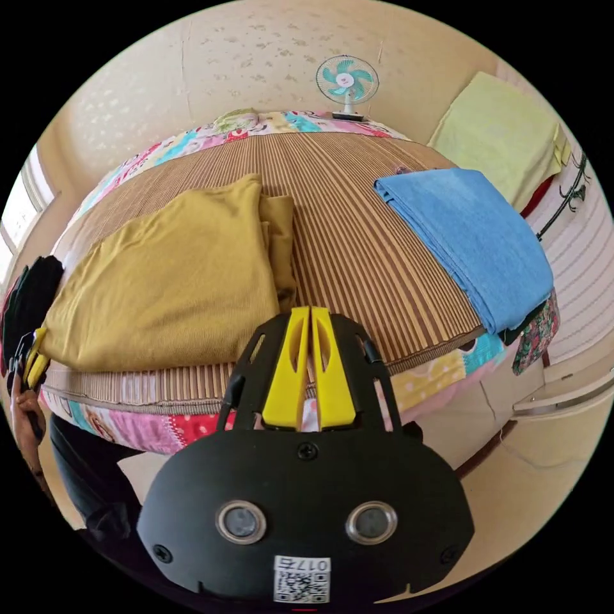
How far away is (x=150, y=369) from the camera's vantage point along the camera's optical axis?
6.86 inches

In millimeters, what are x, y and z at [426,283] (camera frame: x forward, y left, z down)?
(239, -182, -45)

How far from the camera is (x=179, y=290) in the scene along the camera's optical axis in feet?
0.626

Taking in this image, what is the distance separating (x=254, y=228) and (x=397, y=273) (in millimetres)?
212

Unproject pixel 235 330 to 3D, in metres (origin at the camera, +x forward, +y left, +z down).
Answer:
(0.174, 0.074, 0.018)

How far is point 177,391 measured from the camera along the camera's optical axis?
0.171 m

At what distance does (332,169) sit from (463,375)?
0.523 metres

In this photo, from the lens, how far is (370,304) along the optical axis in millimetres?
225

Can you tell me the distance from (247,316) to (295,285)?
2.97 inches

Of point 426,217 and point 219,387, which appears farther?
point 426,217

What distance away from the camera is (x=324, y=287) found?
0.765 feet

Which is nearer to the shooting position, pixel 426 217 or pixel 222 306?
pixel 222 306

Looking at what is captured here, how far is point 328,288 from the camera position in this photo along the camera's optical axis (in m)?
0.233

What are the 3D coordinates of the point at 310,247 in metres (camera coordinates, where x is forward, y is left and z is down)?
(0.260, -0.004, -0.097)

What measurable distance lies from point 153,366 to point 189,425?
0.086 m

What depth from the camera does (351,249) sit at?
0.858 feet

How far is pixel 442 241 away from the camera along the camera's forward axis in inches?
9.28

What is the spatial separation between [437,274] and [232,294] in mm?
309

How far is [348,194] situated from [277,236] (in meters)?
0.215

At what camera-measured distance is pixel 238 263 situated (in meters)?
0.199
